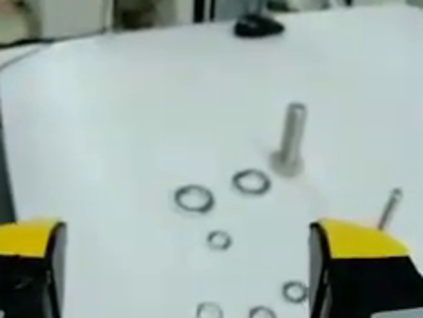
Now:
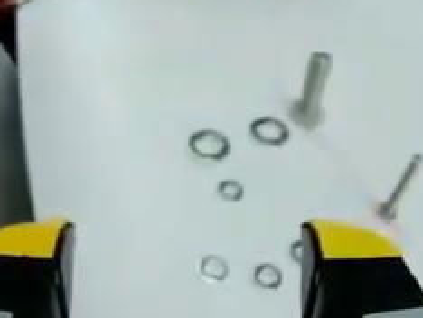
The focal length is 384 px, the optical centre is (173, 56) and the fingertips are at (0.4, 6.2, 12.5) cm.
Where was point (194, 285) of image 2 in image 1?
out of view
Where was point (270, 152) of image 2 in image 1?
[253, 202]
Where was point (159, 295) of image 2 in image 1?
out of view
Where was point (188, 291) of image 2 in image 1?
out of view
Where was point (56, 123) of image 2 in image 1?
[42, 182]
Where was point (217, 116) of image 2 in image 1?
[200, 171]
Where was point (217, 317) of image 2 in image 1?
out of view
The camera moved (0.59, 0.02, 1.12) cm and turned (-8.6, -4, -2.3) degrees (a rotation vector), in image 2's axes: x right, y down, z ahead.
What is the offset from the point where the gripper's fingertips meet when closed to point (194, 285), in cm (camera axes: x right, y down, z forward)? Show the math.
Match in image 1: out of view, so can't triangulate
Depth by eye ≈ 20.0 cm
Right of the camera ≈ 1.2 cm
Down from the camera ≈ 13.7 cm
Offset = (right, down, depth) - fingertips = (1.2, 13.7, 20.0) - (0.4, 6.2, 12.5) = (0.8, 7.5, 7.5) cm
Between the fingers? no
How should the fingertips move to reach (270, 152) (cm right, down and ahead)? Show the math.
Match in image 1: (253, 202)
Lens distortion: too large to triangulate
Depth by eye ≈ 30.1 cm
Right of the camera ≈ 8.0 cm
Down from the camera ≈ 7.9 cm
Offset = (right, down, depth) - fingertips = (8.0, 7.9, 30.1) - (0.4, 6.2, 12.5) = (7.6, 1.7, 17.6) cm
Between the fingers? no
